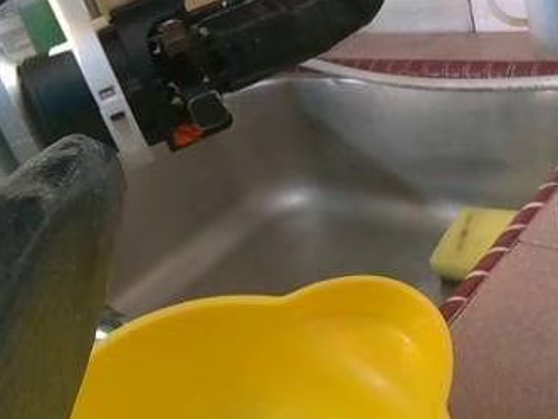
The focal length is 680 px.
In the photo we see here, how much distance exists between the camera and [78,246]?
8.0cm

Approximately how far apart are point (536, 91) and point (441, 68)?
0.095 meters

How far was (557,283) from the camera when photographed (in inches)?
11.23

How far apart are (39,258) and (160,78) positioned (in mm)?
181

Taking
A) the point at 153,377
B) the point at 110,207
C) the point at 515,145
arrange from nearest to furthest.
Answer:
the point at 110,207
the point at 153,377
the point at 515,145

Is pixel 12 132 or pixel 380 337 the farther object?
pixel 12 132

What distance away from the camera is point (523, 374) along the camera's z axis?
251 millimetres

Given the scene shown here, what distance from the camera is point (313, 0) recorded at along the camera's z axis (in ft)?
0.799

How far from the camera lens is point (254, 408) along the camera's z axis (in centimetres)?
19.5

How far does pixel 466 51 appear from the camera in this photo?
21.49 inches

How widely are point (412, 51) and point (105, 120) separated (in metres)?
0.403

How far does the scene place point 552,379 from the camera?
24.6 centimetres

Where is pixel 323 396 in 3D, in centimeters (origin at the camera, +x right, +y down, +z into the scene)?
(1.2, 5.1, 19.3)

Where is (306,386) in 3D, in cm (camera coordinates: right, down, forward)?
(0.8, 4.9, 19.4)

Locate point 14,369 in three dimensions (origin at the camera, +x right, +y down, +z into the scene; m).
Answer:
(-0.025, 0.015, 0.065)

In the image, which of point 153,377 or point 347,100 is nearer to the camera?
point 153,377

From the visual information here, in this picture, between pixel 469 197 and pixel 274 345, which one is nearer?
pixel 274 345

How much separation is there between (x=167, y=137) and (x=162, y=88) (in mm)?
19

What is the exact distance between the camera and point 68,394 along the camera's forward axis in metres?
0.082

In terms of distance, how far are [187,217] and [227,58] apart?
43.7cm

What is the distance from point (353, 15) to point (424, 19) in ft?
1.271

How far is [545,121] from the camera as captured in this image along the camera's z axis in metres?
0.468

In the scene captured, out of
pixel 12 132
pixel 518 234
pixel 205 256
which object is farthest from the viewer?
pixel 205 256
